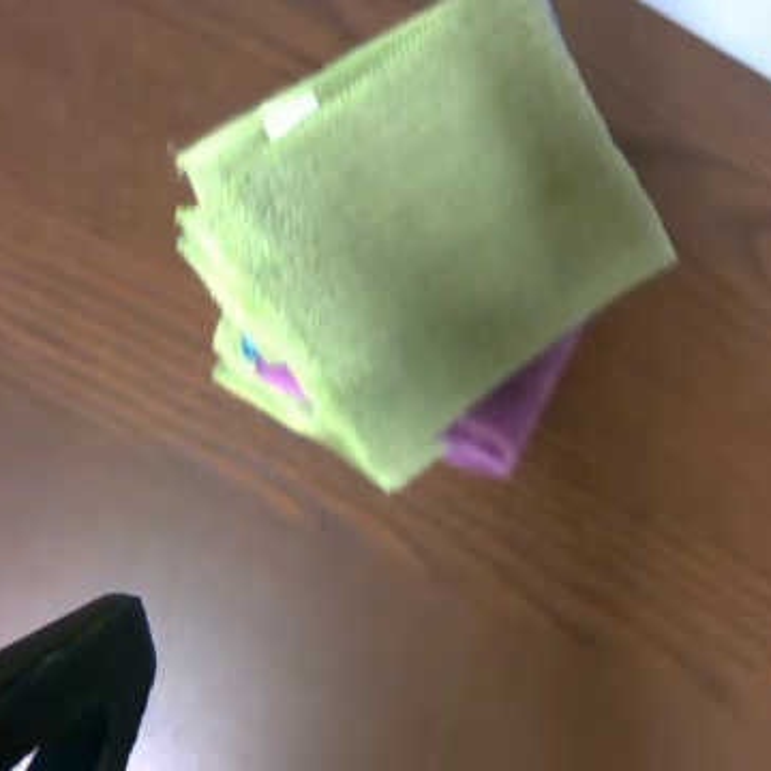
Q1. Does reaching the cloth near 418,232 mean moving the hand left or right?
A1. left

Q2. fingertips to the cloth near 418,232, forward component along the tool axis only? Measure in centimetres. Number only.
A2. 16.0

